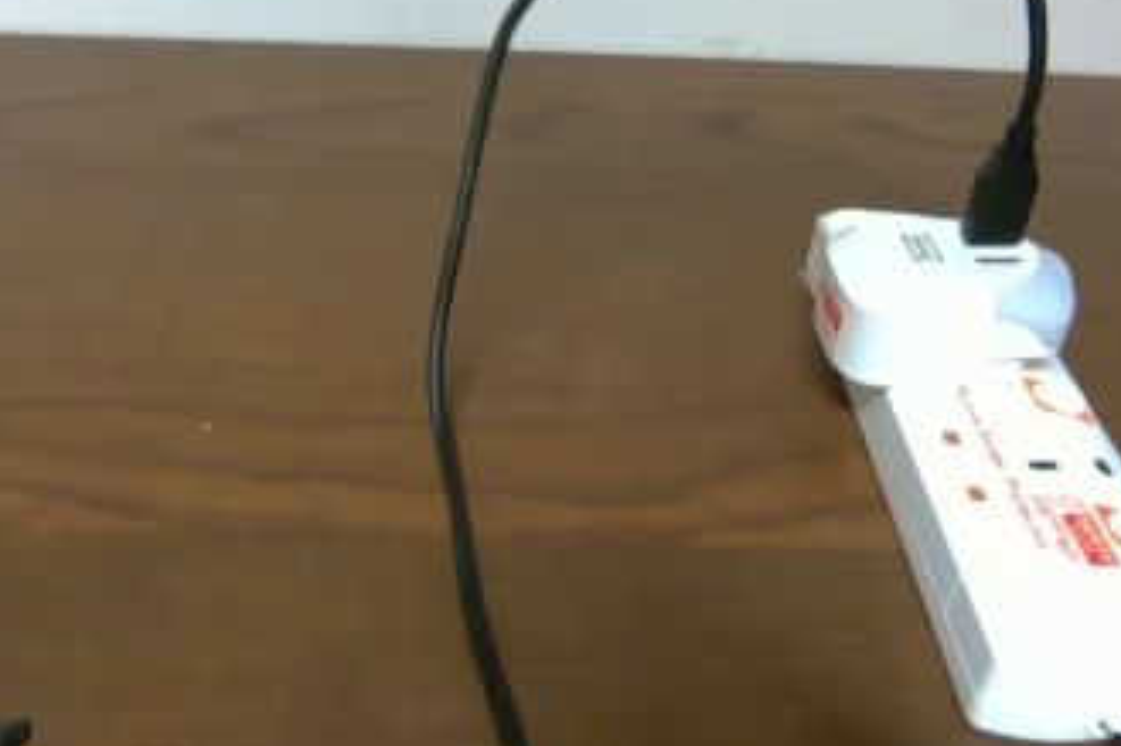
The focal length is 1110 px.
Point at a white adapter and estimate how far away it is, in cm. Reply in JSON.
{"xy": [1085, 642], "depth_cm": 25.2}
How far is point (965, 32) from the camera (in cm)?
57.8
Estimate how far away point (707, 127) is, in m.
0.513
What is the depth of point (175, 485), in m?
0.319
